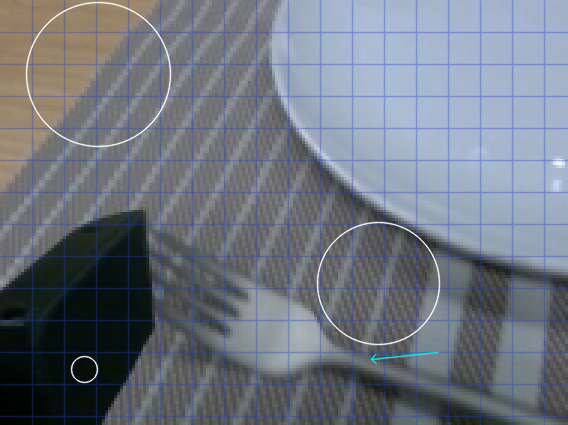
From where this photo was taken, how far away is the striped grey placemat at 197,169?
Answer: It's 18.9 cm away.
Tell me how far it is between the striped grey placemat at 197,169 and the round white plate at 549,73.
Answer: The distance is about 13.7 cm.
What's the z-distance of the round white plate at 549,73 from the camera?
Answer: Roughly 19.4 cm.
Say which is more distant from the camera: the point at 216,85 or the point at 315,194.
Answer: It would be the point at 216,85.
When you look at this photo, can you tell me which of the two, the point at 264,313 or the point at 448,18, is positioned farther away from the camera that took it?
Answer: The point at 448,18 is deeper.
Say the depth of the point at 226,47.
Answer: 22.6 cm from the camera.
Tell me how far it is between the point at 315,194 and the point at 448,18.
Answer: Just about 10.4 cm.
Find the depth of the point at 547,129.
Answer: I'd say 17.9 cm.
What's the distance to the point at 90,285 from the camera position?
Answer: Somewhere near 7.6 cm.
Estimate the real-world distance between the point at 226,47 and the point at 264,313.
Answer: About 12.6 cm, straight-line.
